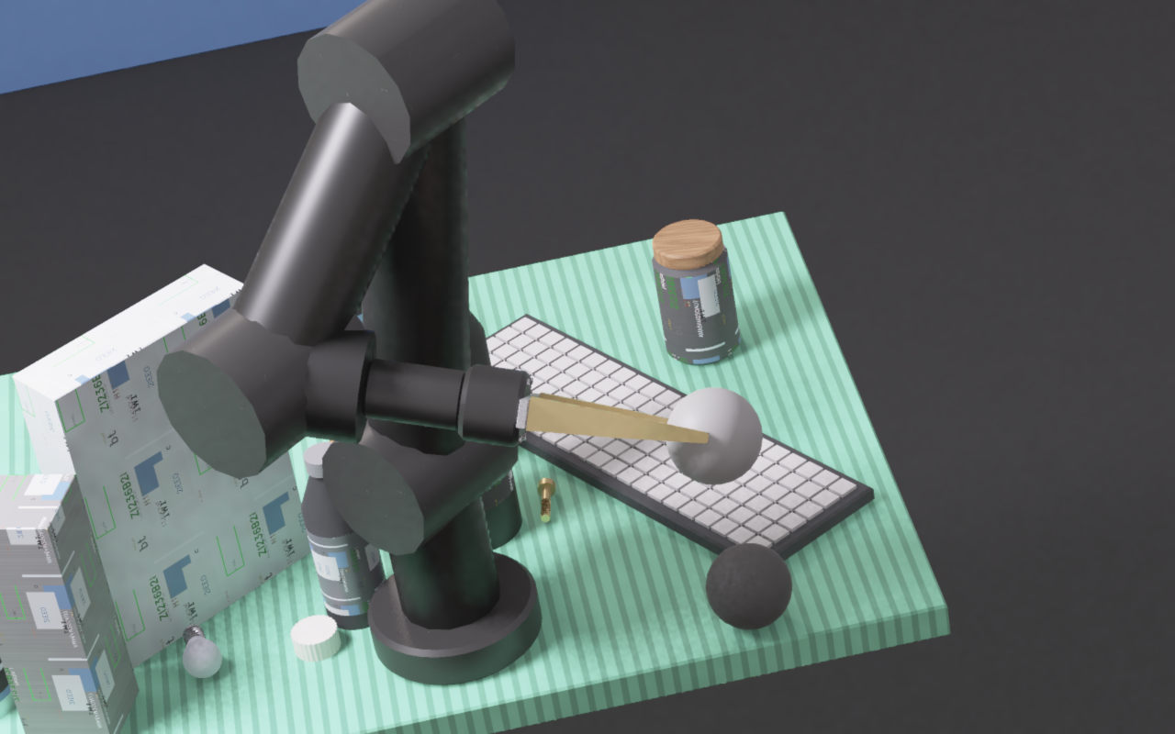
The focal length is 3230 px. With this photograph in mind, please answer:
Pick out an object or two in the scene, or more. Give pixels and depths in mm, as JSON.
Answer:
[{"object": "ball", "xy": [748, 586], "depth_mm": 2445}, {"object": "jar", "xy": [695, 293], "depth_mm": 2750}]

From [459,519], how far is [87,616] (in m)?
0.290

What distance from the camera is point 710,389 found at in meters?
2.199

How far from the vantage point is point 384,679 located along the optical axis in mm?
2504

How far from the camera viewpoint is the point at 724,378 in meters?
2.777

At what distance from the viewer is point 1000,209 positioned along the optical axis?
424.3 centimetres

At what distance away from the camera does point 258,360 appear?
2.166 m

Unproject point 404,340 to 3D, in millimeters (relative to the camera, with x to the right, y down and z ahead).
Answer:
(-132, -19, 2318)

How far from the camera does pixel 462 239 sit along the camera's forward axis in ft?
7.501

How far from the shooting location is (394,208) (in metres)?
2.195

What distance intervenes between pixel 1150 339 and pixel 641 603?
1567 millimetres

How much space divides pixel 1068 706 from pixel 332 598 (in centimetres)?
112.8

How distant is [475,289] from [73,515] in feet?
2.092

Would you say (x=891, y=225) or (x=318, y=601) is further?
(x=891, y=225)

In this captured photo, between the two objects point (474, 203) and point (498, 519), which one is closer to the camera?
point (498, 519)

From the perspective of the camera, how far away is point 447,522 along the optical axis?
2.428 metres

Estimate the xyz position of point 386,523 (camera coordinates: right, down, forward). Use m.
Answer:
(-0.150, 0.117, 2.418)

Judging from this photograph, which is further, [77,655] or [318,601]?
[318,601]
